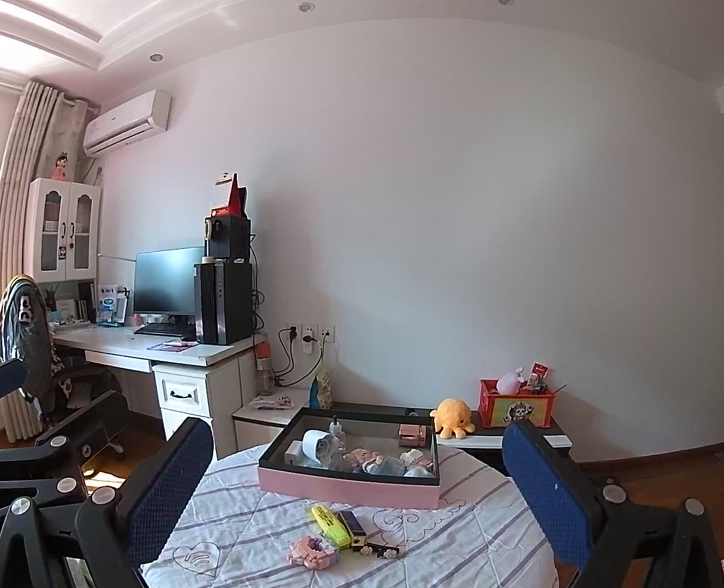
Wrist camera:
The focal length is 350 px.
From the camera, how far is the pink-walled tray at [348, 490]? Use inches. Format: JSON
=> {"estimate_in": 17.5}
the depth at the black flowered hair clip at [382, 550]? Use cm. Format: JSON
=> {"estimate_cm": 33.7}
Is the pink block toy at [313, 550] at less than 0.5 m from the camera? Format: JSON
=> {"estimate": true}
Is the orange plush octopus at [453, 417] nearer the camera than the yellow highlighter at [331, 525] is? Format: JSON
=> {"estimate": false}
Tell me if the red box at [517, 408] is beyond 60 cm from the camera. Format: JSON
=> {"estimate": true}
